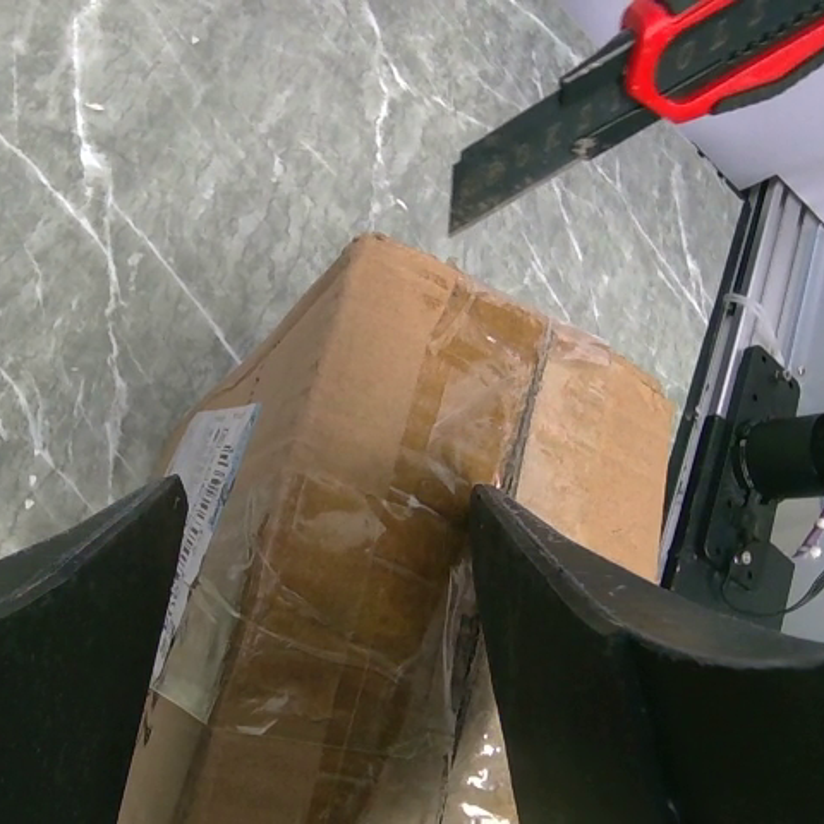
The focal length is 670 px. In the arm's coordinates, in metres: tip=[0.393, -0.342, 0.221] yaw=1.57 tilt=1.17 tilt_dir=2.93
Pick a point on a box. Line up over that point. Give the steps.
Box: at (407, 387)
Where the gripper would land: (323, 496)
Offset right in the picture ≈ 0.012 m
Offset up in the picture ≈ 0.022 m
Picture right, in the arm's axes = (cos(yaw), sin(yaw)) = (cos(1.57), sin(1.57)) = (0.001, 1.000)
Picture up, in the arm's axes = (-sin(yaw), cos(yaw)) = (-1.000, 0.001)
Move = offset right * picture right + offset up * picture up = 0.012 * (0.001, 1.000) + 0.022 * (-1.000, 0.001) = (-0.022, 0.012) m
Target = tip + move = (0.393, -0.342) + (-0.022, 0.012) = (0.371, -0.330) m
Length of the move = sqrt((-0.022)^2 + 0.012^2) = 0.025 m
Already lined up (within 0.02 m)? 0.025 >= 0.02, so no
